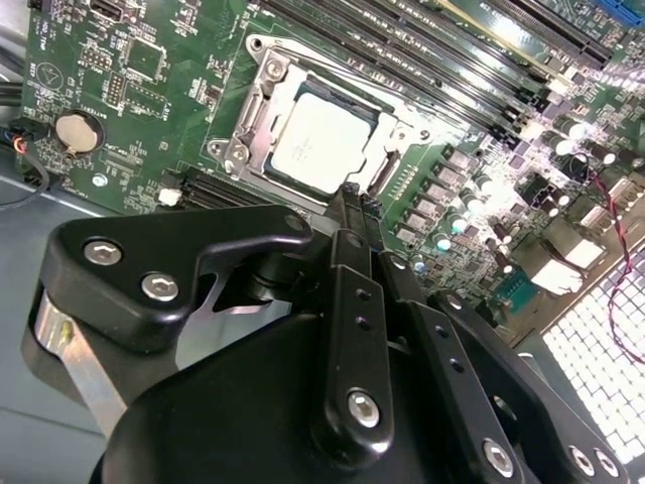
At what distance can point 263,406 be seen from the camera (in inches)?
2.49

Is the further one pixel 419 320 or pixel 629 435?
pixel 629 435

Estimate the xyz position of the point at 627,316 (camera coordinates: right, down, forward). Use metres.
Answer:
(0.149, 0.037, 0.192)

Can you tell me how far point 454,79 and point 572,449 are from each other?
0.164m

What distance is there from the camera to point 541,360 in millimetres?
226

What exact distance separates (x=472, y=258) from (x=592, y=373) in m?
0.086

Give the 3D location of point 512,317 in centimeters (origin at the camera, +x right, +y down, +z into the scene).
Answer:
(12.3, 5.0, 25.6)

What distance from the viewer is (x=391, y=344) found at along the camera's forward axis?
0.091 m

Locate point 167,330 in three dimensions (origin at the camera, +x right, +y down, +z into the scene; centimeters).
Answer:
(-2.7, 1.6, 6.9)

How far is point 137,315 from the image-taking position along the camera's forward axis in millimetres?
66

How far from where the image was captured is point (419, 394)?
8.0 cm

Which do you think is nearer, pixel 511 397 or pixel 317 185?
pixel 511 397

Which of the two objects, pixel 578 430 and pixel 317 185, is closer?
pixel 578 430

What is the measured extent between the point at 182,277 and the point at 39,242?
0.160 metres

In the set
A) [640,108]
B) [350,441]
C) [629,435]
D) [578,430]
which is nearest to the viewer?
[350,441]

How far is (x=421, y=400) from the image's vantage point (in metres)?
0.078

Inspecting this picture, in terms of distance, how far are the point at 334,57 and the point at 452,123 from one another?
68mm

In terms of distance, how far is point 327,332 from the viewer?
0.078m

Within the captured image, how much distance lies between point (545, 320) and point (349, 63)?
18.2cm

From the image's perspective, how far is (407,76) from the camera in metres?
0.190

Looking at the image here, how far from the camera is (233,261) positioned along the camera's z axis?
96mm

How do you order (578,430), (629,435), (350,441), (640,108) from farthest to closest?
(640,108)
(629,435)
(578,430)
(350,441)

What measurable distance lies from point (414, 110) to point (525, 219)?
0.318ft
